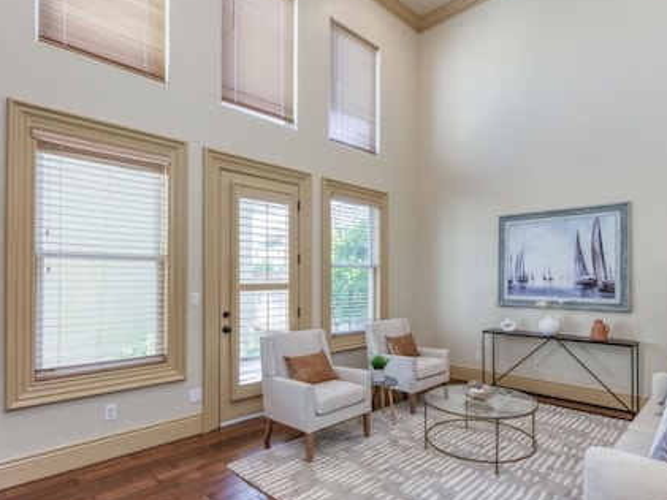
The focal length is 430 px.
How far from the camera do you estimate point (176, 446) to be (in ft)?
11.2

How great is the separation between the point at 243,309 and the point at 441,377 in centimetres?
209

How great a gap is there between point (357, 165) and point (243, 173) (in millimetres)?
1550

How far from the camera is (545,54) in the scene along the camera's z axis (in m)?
4.74

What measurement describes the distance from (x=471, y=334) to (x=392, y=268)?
1296 millimetres

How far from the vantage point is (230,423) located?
384cm

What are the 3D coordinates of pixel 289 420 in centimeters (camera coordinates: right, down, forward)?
(-31, 128, 319)

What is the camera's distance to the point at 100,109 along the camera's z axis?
332 centimetres

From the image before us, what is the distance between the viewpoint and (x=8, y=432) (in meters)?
2.85

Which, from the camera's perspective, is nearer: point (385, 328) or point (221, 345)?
point (221, 345)

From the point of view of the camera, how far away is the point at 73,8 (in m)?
3.31

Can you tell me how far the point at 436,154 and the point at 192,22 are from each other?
127 inches

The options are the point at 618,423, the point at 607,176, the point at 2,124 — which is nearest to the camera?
the point at 2,124

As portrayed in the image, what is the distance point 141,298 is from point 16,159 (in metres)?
1.20

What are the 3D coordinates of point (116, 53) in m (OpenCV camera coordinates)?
(-1.58, -1.45, 3.47)

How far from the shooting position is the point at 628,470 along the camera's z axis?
154 cm

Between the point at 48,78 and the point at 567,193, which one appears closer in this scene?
the point at 48,78

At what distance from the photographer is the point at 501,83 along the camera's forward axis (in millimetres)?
5099

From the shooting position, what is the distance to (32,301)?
2987mm

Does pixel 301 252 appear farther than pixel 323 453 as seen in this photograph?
Yes

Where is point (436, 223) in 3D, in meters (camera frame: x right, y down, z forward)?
(1.40, -0.34, 5.67)

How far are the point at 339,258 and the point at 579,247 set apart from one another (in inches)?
101

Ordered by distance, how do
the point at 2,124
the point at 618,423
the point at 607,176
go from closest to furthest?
the point at 2,124 < the point at 618,423 < the point at 607,176
